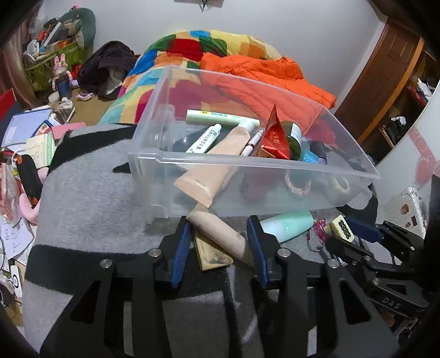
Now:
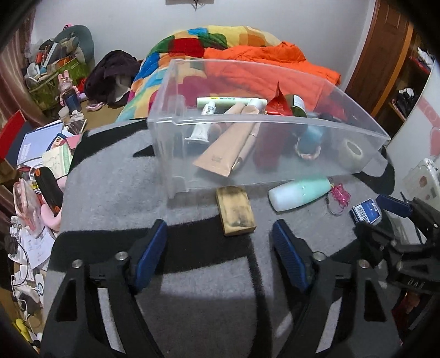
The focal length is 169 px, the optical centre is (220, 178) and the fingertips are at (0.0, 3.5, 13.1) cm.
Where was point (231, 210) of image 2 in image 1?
[208, 247]
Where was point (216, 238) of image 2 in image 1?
[192, 272]
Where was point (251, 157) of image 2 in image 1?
[237, 186]
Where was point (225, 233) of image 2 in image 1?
[202, 269]
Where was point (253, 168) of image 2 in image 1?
[238, 199]
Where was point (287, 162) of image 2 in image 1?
[273, 196]
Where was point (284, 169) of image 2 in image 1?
[269, 202]
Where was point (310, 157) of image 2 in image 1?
[301, 192]
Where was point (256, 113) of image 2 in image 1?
[247, 135]
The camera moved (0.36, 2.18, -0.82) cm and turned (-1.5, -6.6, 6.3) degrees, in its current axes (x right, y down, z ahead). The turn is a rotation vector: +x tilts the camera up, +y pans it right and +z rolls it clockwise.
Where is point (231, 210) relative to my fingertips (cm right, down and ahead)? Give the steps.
In image 1: (208, 247)
Lens distortion: too large to triangulate
Depth by eye: about 12.4 cm
Right of the camera = (x - centre x) * depth / focal length = (231 - 220) * 12.4 / 169 = 0.8 cm
Down from the camera = (y - centre y) * depth / focal length = (210 - 178) * 12.4 / 169 = 2.3 cm
From the fingertips = (right, down, depth) - fingertips = (0.8, 2.3, 12.4) - (0.0, 3.5, 13.1) = (0.8, -1.2, -0.7) cm
If I closed now, would that point be between the fingertips? maybe
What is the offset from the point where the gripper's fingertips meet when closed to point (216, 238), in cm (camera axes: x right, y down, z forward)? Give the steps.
In image 1: (192, 272)
Lens distortion: too large to triangulate
Depth by eye: about 12.1 cm
Right of the camera: about -0.3 cm
Down from the camera: about 4.5 cm
From the fingertips = (right, down, depth) - fingertips = (-0.3, 4.5, 12.1) - (0.0, 3.5, 13.1) = (-0.3, 1.0, -1.0) cm
If I closed now, would that point be between the fingertips? yes
